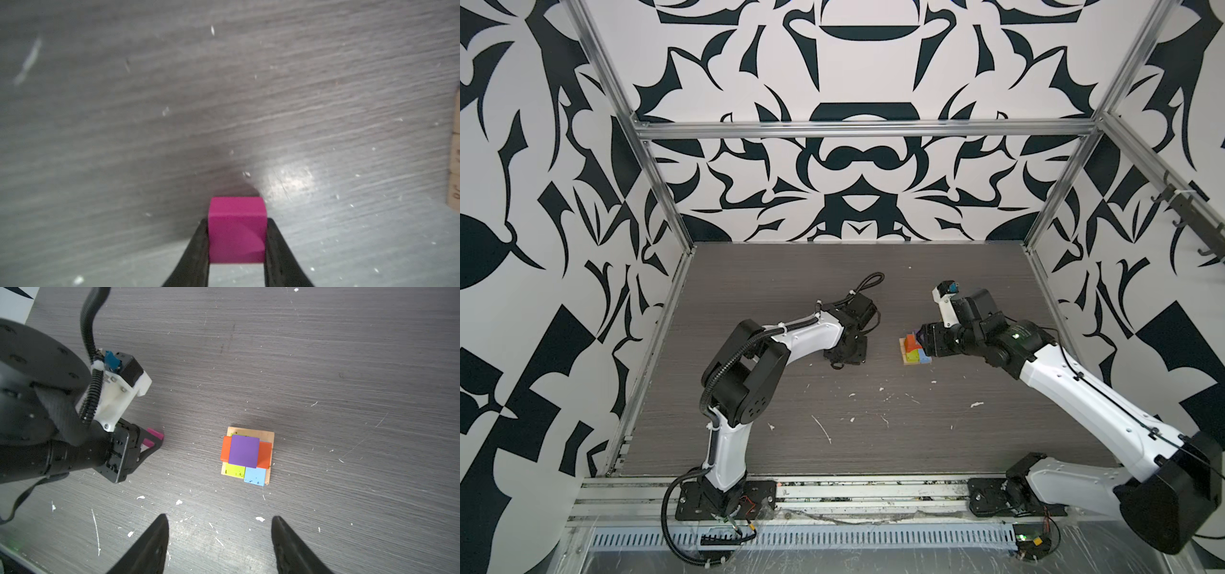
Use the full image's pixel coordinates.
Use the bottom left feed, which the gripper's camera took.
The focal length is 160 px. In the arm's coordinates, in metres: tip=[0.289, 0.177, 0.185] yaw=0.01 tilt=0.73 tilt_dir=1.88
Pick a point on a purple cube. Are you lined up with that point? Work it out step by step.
Purple cube: at (243, 450)
Where the gripper would land, going straight down: (247, 489)
Error right in the image ≈ 0.007 m (measured parallel to the ground, though from here the point appears left of the landing spot)
Error up in the image ≈ 0.046 m
Image right, in the arm's axes = (cos(yaw), sin(yaw)) = (cos(0.01), sin(0.01)) = (1.000, 0.010)
Image up, in the arm's axes = (-sin(yaw), cos(yaw)) = (-0.010, 1.000)
Move = error right × image right + error up × image up = 0.007 × (1.000, 0.010) + 0.046 × (-0.010, 1.000) = (0.007, 0.046) m
Goal = tip + move = (0.289, 0.177) + (0.007, 0.046) = (0.296, 0.223) m
Distance to move = √(0.007² + 0.046²) = 0.047 m
Lined up (within 0.02 m)? 0.047 ≥ 0.02, so no
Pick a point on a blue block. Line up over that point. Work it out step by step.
Blue block: at (255, 477)
Where the gripper would land, going straight down: (247, 489)
Error right in the image ≈ 0.014 m
Error up in the image ≈ 0.018 m
Image right, in the arm's axes = (cos(yaw), sin(yaw)) = (cos(0.01), sin(0.01)) = (1.000, 0.010)
Image up, in the arm's axes = (-sin(yaw), cos(yaw)) = (-0.010, 1.000)
Move = error right × image right + error up × image up = 0.014 × (1.000, 0.010) + 0.018 × (-0.010, 1.000) = (0.014, 0.018) m
Goal = tip + move = (0.289, 0.177) + (0.014, 0.018) = (0.303, 0.195) m
Distance to move = √(0.014² + 0.018²) = 0.023 m
Lined up to begin with (within 0.02 m)? 0.023 ≥ 0.02, so no
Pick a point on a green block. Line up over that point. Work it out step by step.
Green block: at (235, 472)
Where the gripper would land, going straight down: (247, 489)
Error right in the image ≈ -0.015 m
Error up in the image ≈ 0.025 m
Image right, in the arm's axes = (cos(yaw), sin(yaw)) = (cos(0.01), sin(0.01)) = (1.000, 0.010)
Image up, in the arm's axes = (-sin(yaw), cos(yaw)) = (-0.010, 1.000)
Move = error right × image right + error up × image up = -0.015 × (1.000, 0.010) + 0.025 × (-0.010, 1.000) = (-0.015, 0.025) m
Goal = tip + move = (0.289, 0.177) + (-0.015, 0.025) = (0.274, 0.202) m
Distance to move = √((-0.015)² + 0.025²) = 0.029 m
Lined up to begin with (within 0.02 m)? 0.029 ≥ 0.02, so no
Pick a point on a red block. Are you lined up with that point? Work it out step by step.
Red block: at (265, 455)
Where the gripper would land, going straight down: (247, 489)
Error right in the image ≈ 0.028 m
Error up in the image ≈ 0.043 m
Image right, in the arm's axes = (cos(yaw), sin(yaw)) = (cos(0.01), sin(0.01)) = (1.000, 0.010)
Image up, in the arm's axes = (-sin(yaw), cos(yaw)) = (-0.010, 1.000)
Move = error right × image right + error up × image up = 0.028 × (1.000, 0.010) + 0.043 × (-0.010, 1.000) = (0.028, 0.043) m
Goal = tip + move = (0.289, 0.177) + (0.028, 0.043) = (0.317, 0.220) m
Distance to move = √(0.028² + 0.043²) = 0.051 m
Lined up (within 0.02 m)? 0.051 ≥ 0.02, so no
